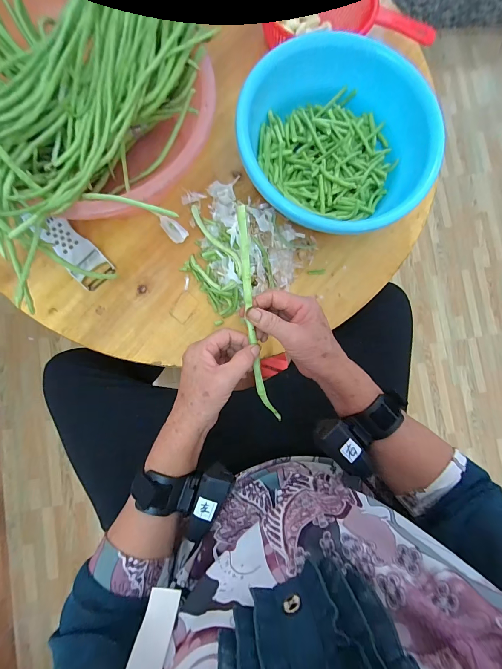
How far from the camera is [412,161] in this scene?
0.449 m

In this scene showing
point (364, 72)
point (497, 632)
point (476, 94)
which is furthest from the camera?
point (476, 94)

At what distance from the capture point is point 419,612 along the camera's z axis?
0.542ft

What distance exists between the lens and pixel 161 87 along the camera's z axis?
0.381 meters

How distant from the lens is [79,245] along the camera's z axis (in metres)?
0.457

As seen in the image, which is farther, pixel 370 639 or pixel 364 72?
pixel 364 72

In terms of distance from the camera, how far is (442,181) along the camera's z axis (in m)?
1.035

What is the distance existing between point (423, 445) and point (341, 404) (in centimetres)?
8.9

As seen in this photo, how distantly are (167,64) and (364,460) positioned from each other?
52.4cm

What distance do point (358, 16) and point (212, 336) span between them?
0.585m

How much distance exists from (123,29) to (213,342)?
388 millimetres

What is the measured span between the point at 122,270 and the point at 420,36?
23.46 inches

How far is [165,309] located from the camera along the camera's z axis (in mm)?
469

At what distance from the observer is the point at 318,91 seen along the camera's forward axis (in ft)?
1.572

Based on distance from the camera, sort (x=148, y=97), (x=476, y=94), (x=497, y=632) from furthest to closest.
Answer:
(x=476, y=94)
(x=148, y=97)
(x=497, y=632)

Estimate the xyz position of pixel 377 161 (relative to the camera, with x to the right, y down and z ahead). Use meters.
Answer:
(0.201, -0.274, 0.469)

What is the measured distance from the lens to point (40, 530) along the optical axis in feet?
2.742

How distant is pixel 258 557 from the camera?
254 mm

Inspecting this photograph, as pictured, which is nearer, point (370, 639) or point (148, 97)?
point (370, 639)

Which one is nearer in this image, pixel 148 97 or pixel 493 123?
pixel 148 97

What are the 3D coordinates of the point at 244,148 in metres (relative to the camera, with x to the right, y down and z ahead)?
(-0.008, -0.251, 0.401)

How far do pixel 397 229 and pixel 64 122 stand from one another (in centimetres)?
50.9

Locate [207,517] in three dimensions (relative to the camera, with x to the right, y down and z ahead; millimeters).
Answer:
(-43, 180, 293)
